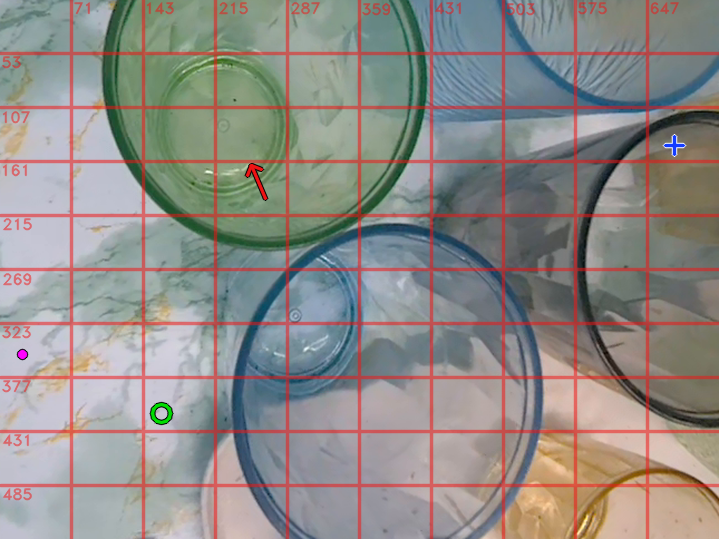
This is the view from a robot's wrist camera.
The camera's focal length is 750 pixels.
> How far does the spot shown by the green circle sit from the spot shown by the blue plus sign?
219 millimeters.
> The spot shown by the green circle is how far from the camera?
321 millimeters.
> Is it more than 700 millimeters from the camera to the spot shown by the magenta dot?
No.
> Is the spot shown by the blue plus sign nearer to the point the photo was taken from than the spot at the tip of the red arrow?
Yes.
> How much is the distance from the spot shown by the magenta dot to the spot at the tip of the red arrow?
120 millimeters.
